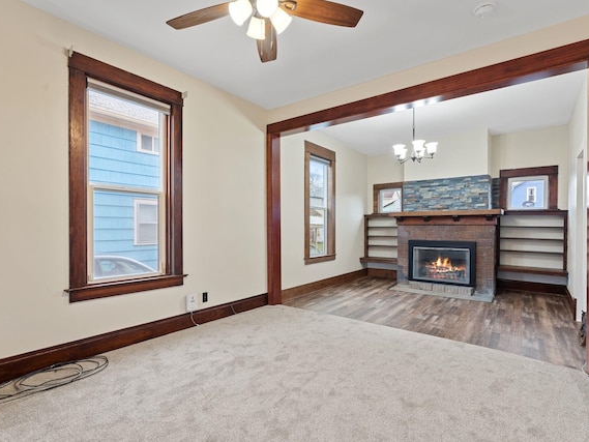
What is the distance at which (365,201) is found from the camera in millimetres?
7105

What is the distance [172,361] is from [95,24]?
2728mm

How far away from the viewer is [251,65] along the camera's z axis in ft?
10.2

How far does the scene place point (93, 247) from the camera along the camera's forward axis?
2.65 m

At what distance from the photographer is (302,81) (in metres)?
3.42

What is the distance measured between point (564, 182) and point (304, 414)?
223 inches

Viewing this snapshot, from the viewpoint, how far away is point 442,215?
551 cm

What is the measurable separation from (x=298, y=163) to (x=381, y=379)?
11.6 feet

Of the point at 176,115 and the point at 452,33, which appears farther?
the point at 176,115

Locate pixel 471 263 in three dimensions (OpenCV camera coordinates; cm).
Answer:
(286, 69, 523)

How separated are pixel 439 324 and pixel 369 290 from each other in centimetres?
193

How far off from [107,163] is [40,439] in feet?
6.76

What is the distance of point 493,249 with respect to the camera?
5.15 metres

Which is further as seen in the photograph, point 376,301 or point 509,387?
point 376,301

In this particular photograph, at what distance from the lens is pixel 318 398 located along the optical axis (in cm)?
197

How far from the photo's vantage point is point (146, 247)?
306 cm

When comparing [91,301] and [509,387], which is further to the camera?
[91,301]

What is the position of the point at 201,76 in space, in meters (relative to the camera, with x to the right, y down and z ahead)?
(-0.99, -1.54, 3.33)

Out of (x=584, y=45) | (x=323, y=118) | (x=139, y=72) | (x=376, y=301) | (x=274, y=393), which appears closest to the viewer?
(x=274, y=393)

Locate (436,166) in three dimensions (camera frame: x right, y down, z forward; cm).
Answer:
(259, -100, 589)

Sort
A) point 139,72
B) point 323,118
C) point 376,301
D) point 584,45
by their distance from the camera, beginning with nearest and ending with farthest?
point 584,45 < point 139,72 < point 323,118 < point 376,301

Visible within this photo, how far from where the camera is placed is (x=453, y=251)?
5492mm

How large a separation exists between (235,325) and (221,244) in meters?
0.92
